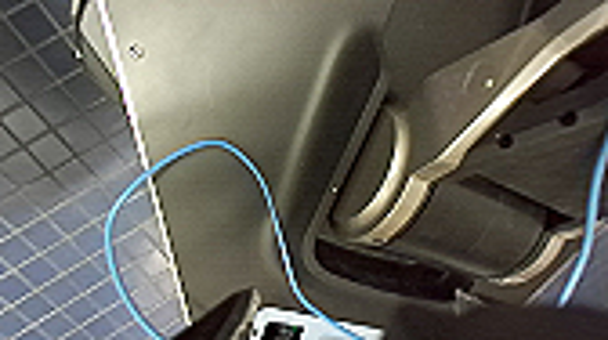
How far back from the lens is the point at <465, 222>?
Depth: 10 inches.

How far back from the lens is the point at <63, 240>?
Depth: 22 inches.

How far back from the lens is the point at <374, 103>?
Depth: 10 inches.

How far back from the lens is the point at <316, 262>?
Depth: 11 inches.

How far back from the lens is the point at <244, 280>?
Depth: 12 inches.

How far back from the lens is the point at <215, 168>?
Depth: 11 inches.

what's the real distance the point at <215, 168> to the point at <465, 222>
It's about 8 inches.

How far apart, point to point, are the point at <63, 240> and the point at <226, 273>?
Roughly 17 inches in a straight line.

